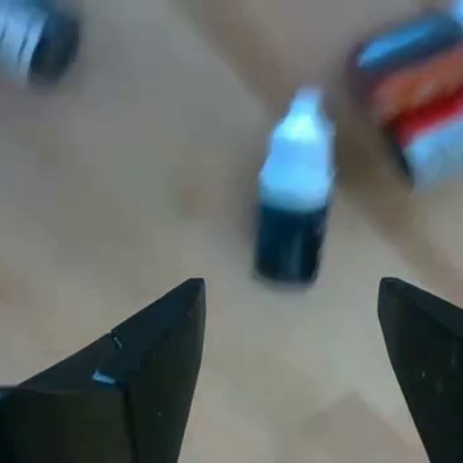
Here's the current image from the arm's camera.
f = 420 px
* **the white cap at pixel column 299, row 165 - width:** 1.6 centimeters.
